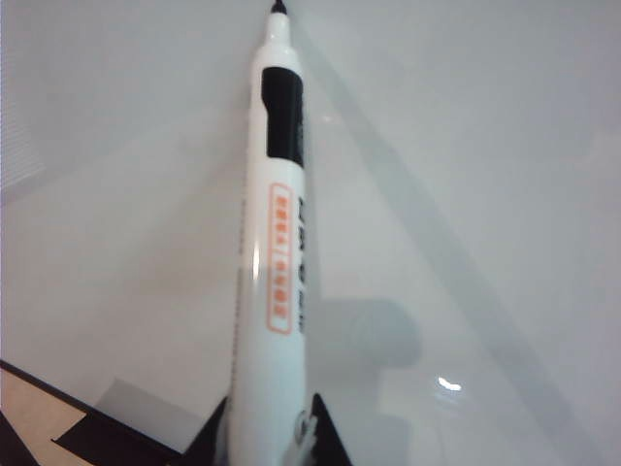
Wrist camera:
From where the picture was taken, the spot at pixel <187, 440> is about 35.7 cm away.
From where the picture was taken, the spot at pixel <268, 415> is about 8.6 cm away.
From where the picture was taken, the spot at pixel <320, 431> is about 8.3 cm away.
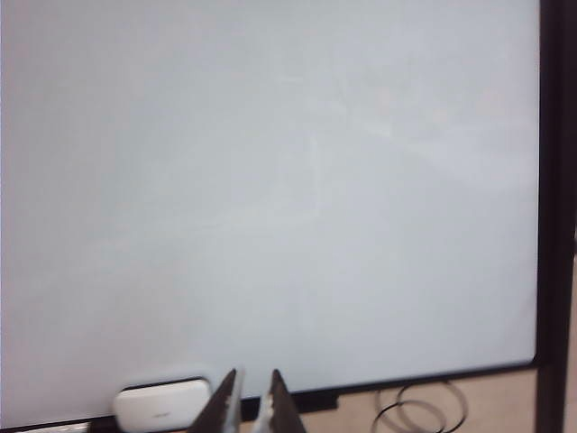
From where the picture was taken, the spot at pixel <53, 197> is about 49.8 cm away.
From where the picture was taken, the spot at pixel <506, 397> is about 138.8 cm away.
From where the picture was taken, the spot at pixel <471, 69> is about 45.5 cm away.
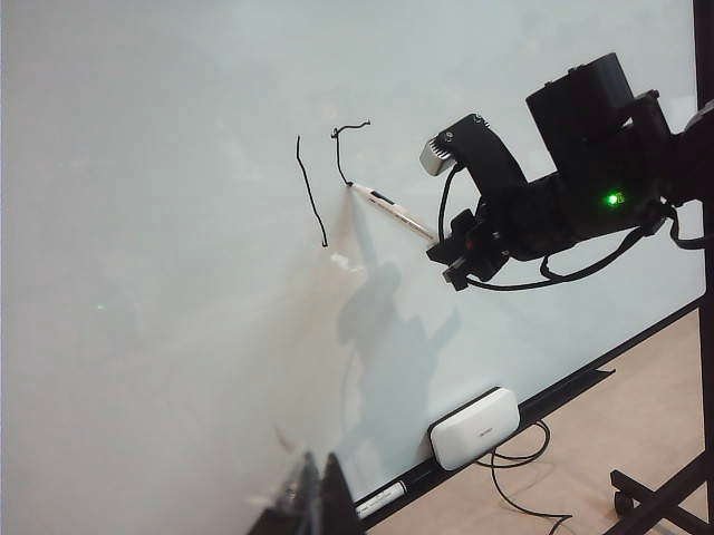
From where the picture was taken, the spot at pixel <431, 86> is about 56.2 cm away.
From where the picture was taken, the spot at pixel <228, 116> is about 47.4 cm away.
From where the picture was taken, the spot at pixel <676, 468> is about 137.3 cm away.
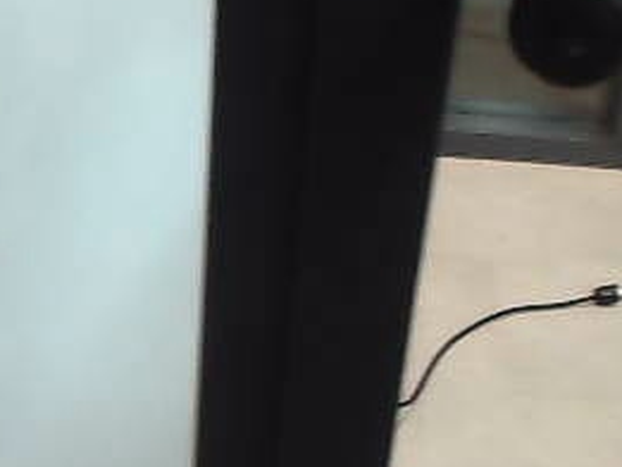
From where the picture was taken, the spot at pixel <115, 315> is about 20.4 cm away.
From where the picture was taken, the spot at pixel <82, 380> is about 21.1 cm away.
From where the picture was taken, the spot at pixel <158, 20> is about 17.3 cm away.
